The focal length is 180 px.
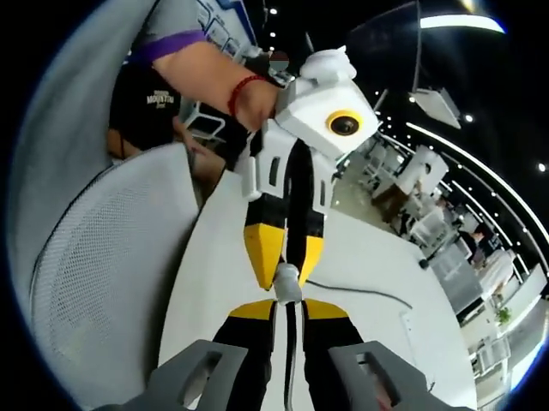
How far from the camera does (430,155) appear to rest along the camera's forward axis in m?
3.49

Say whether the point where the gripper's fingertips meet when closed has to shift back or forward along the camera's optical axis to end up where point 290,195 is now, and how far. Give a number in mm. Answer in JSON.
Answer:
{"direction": "forward", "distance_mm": 50}

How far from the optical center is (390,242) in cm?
75.1

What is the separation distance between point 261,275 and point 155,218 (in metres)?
0.22

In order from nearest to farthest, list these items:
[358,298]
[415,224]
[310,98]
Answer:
[310,98] → [358,298] → [415,224]

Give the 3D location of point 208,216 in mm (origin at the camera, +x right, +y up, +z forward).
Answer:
(-168, -7, 392)

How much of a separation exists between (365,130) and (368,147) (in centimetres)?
564.4

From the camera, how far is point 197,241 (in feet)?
1.07

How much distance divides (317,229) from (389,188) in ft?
12.98

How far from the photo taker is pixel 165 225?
26.8cm

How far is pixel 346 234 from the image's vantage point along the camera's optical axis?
0.61m

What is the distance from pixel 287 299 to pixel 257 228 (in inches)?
2.05

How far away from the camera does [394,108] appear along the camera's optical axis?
12.211 ft

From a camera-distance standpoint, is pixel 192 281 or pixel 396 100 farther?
pixel 396 100

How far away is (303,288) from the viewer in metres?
0.35

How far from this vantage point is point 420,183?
2876 millimetres

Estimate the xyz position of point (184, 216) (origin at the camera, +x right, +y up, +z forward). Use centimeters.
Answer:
(-19.9, -0.6, 33.0)

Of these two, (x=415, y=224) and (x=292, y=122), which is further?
(x=415, y=224)

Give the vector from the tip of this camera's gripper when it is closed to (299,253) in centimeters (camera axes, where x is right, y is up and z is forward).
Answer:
(1.0, 2.9, 1.9)

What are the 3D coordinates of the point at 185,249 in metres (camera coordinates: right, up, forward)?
(-0.180, -0.068, 0.301)

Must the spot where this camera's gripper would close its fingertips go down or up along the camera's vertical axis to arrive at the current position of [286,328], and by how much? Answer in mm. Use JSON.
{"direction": "down", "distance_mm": 136}

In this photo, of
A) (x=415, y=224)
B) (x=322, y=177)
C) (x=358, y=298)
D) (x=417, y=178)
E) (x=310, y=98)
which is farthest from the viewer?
(x=417, y=178)

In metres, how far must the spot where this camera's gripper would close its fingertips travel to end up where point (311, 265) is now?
0.03

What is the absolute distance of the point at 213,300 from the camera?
25.4 cm

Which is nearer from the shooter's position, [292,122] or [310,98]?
[310,98]

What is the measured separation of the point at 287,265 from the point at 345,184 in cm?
415.3

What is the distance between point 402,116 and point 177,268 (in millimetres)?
5813
